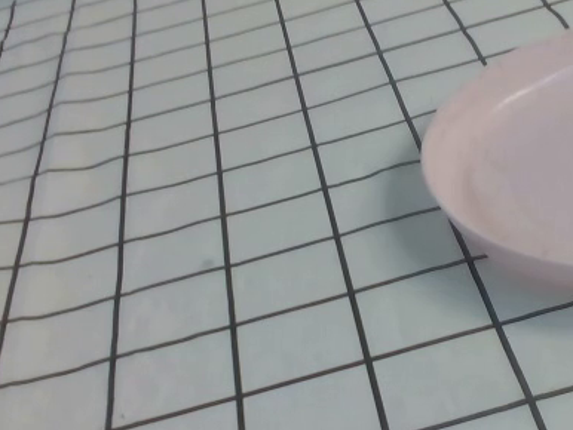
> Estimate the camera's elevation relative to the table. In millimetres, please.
The camera is at 217 millimeters.
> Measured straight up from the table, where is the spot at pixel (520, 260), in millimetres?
Its height is 16 millimeters.
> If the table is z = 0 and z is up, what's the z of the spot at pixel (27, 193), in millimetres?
Its height is 0 millimeters.
